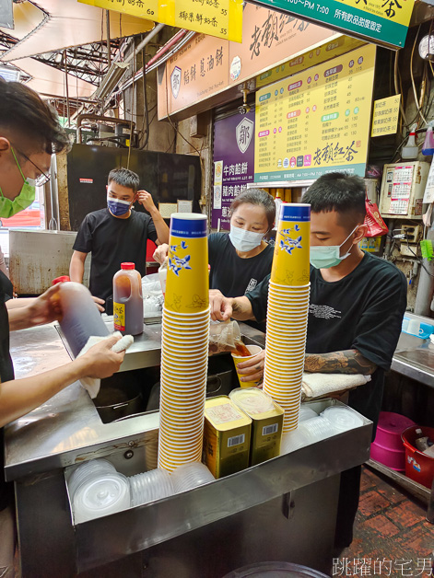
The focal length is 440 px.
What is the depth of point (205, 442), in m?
0.90
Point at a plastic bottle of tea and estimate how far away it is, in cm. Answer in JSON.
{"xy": [128, 300], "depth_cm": 142.3}
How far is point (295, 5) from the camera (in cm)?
158.2
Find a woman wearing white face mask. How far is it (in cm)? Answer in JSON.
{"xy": [240, 245], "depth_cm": 195.1}
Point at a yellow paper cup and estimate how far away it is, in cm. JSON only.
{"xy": [187, 264], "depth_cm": 80.4}
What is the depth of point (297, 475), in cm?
91.1
